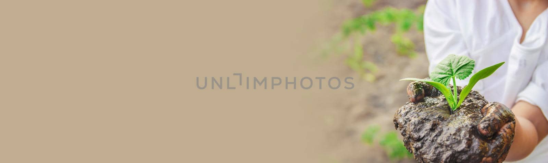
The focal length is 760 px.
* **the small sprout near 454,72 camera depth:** 0.665 m
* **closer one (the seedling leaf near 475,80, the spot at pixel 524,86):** the seedling leaf near 475,80
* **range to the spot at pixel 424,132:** 0.648 m
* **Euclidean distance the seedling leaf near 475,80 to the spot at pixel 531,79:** 0.178 m
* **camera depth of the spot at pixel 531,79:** 0.812 m
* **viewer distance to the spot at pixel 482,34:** 0.823 m
